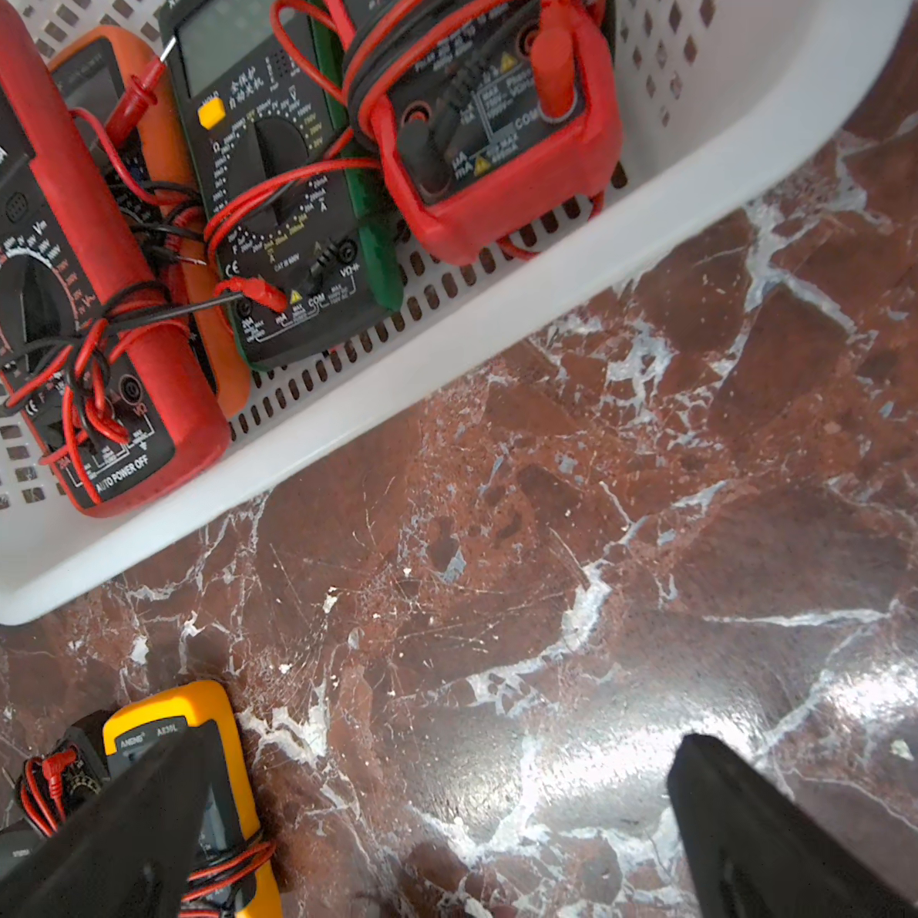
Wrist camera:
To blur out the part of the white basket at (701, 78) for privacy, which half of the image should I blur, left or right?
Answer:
Right.
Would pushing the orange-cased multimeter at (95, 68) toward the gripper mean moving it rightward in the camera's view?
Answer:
Yes.
